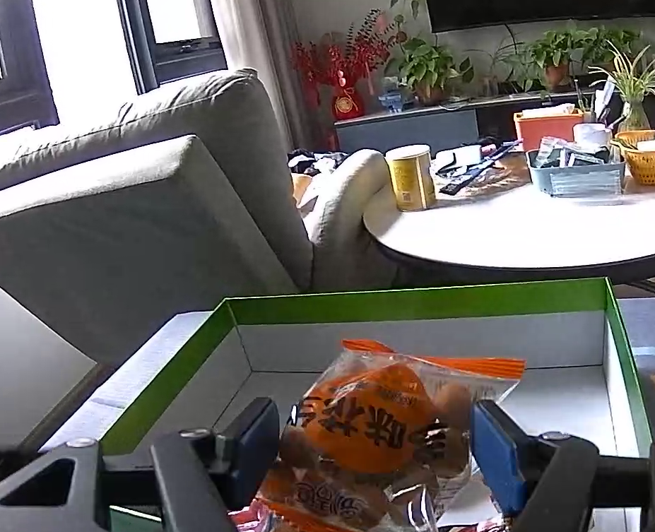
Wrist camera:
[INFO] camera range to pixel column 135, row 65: 183.4 centimeters.
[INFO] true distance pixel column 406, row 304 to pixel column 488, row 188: 75.7 centimeters.
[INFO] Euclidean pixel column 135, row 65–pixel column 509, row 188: 152.1 centimeters.
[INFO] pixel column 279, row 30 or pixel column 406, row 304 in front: Pixel column 406, row 304.
